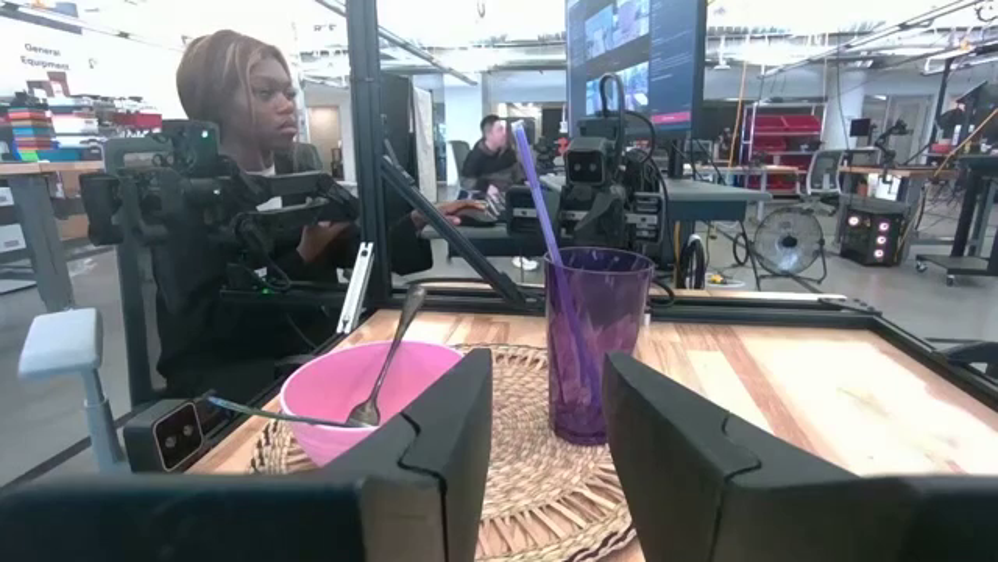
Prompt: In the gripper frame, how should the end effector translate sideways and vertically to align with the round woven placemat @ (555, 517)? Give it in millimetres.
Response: 27 millimetres right, 219 millimetres down

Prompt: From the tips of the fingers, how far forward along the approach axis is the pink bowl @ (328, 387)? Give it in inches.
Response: 10.8 inches

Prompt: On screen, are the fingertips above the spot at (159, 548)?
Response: yes

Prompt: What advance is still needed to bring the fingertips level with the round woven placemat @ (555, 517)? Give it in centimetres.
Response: 17.6 centimetres

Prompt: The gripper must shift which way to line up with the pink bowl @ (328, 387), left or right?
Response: left

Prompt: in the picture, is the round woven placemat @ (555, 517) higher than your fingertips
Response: no

